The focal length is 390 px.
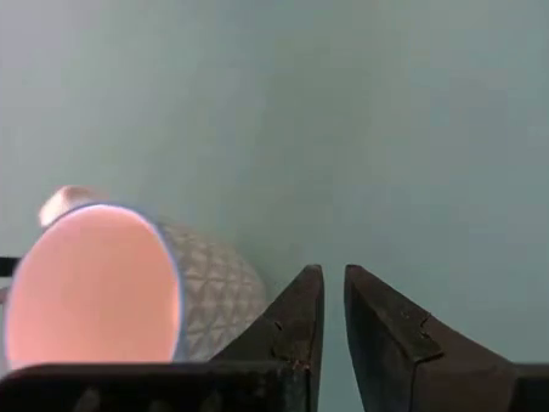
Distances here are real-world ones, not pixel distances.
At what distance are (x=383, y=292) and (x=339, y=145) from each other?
0.533ft

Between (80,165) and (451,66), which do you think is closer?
(451,66)

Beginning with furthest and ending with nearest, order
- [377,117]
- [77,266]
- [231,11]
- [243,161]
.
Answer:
[231,11] → [243,161] → [377,117] → [77,266]

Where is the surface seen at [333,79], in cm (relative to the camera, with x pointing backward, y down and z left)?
(-24.7, -7.9, -3.7)

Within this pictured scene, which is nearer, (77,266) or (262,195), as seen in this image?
(77,266)

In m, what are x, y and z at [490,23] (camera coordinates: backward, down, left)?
(-0.218, -0.104, -0.123)

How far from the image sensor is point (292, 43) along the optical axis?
263 mm

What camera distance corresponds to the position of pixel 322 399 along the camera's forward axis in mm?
210

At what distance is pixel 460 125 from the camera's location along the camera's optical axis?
0.212 m

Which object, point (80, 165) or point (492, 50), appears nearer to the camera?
point (492, 50)

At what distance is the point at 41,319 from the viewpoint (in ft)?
0.552

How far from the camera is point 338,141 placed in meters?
0.237

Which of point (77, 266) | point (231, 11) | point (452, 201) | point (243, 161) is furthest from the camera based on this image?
point (231, 11)

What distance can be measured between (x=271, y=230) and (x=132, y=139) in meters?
0.132

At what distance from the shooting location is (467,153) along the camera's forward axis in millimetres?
208

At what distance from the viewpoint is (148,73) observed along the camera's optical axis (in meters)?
0.304

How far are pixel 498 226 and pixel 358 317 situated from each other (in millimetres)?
148

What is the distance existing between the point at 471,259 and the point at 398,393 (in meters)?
0.157

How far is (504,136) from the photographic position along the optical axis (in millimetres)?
203

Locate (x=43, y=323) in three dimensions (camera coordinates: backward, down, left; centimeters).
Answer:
(-16.8, 4.9, 9.7)

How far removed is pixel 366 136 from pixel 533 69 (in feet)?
0.313

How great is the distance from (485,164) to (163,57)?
23.6 cm

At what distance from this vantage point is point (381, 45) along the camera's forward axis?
0.785 ft
